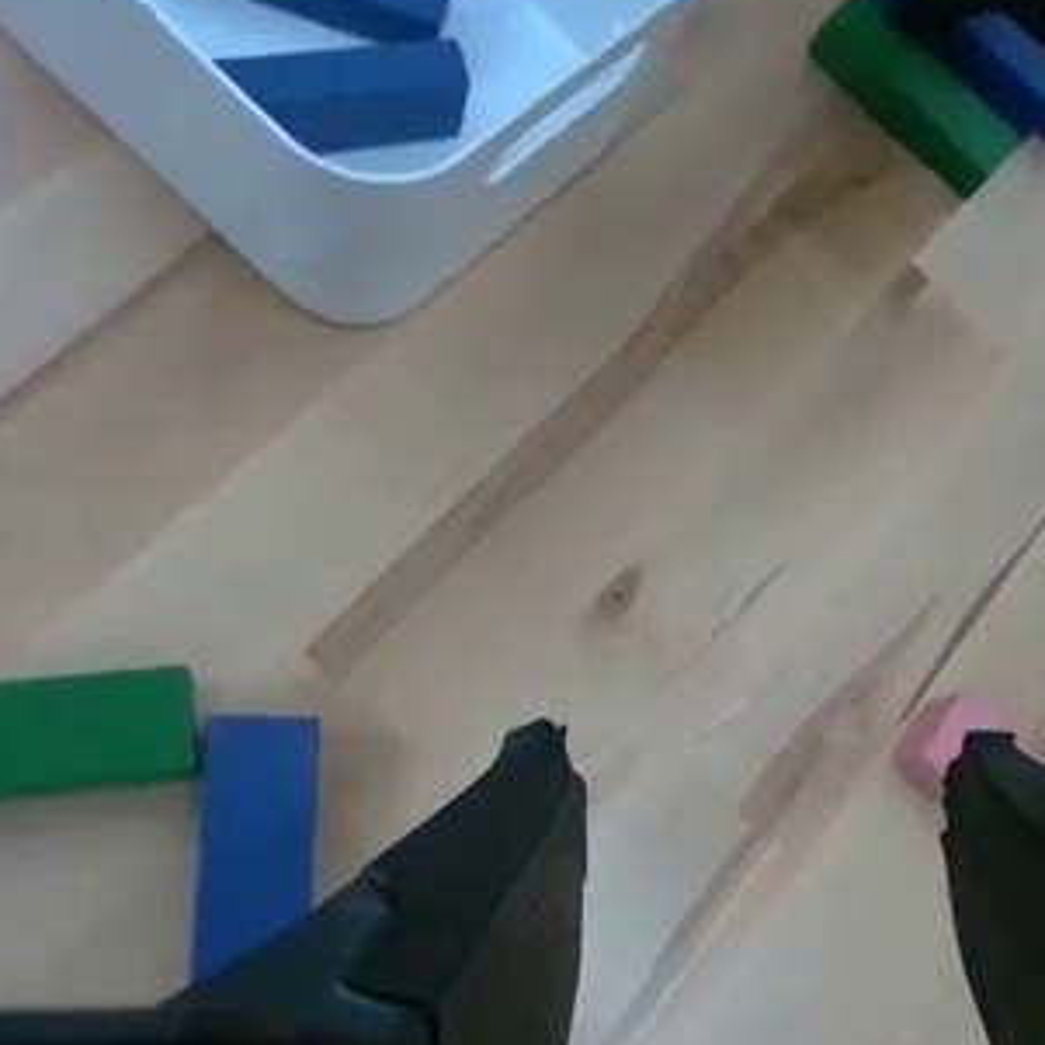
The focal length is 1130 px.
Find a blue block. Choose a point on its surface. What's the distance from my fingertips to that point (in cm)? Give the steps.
Where the fingertips would meet: pixel (770, 780), depth ≈ 11.0 cm
Blue block: pixel (352, 98), depth ≈ 29.3 cm
Ahead = object depth - fingertip depth = 29.3 - 11.0 = 18.3 cm
Right of the fingertips ≈ -9.2 cm
Down from the fingertips ≈ -14.6 cm
Total distance = √(ahead² + right² + down²) = √(18.3² + (-9.2)² + (-14.6)²) = 25.2 cm
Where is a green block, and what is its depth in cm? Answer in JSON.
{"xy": [50, 734], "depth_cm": 23.9}
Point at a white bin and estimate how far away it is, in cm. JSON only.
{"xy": [359, 227], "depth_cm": 24.4}
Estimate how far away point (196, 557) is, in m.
0.271
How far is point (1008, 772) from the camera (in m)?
0.094
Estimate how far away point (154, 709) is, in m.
0.246
